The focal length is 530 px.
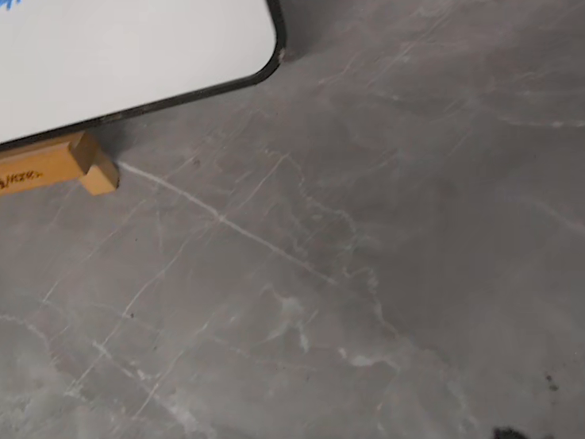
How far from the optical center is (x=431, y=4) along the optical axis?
1.028 feet

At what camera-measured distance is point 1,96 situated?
273 mm

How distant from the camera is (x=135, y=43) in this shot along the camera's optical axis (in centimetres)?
25.3

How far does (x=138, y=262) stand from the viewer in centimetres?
31.0

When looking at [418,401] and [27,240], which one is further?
[27,240]

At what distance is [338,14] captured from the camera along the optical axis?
1.074 feet

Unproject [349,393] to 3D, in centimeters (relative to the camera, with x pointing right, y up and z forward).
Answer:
(2.4, -7.3, 26.1)

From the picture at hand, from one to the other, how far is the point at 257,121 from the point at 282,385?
0.456 feet

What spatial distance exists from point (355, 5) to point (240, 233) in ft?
0.49

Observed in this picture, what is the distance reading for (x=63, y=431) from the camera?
0.29 m

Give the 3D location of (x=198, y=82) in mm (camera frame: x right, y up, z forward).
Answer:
(-49, 67, 268)

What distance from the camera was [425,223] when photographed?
27.5 centimetres

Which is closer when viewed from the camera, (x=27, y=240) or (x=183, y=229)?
(x=183, y=229)

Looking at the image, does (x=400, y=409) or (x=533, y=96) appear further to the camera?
(x=533, y=96)

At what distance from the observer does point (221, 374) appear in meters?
0.28

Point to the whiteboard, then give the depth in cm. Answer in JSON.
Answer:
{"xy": [128, 24], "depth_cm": 24.5}

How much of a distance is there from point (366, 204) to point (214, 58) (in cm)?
10.5

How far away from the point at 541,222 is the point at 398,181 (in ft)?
0.21
